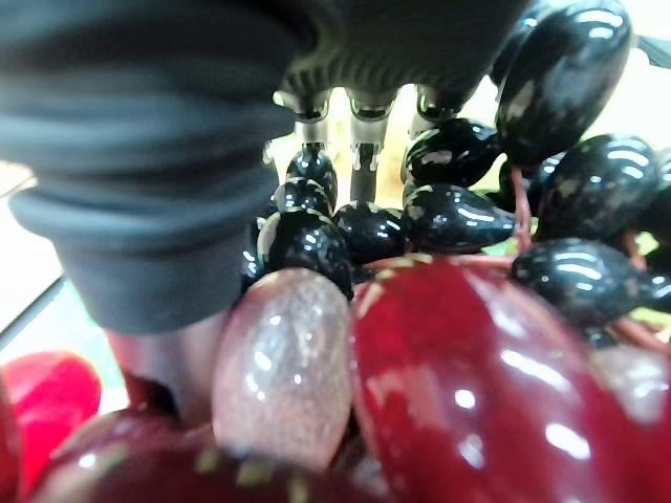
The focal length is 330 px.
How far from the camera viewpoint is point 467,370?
2.33 inches

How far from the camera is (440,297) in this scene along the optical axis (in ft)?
0.23

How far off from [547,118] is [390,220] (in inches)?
1.74

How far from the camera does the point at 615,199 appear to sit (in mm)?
75

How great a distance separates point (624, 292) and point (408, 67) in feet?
0.21

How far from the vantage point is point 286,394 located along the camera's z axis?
0.198 feet

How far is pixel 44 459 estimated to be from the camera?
0.251ft

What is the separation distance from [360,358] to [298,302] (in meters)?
0.02

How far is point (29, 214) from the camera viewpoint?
1.91 inches

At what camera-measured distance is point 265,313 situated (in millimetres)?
65

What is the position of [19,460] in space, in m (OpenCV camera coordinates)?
(-0.068, 0.043, 0.073)

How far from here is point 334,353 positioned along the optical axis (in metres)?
0.07

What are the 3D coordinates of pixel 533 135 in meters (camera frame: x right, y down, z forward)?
(0.054, -0.033, 0.084)

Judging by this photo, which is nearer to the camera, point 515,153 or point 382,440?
point 382,440

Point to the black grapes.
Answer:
[461,209]

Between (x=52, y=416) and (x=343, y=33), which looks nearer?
(x=343, y=33)

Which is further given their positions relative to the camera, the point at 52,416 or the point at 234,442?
the point at 52,416

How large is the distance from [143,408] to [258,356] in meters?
0.03
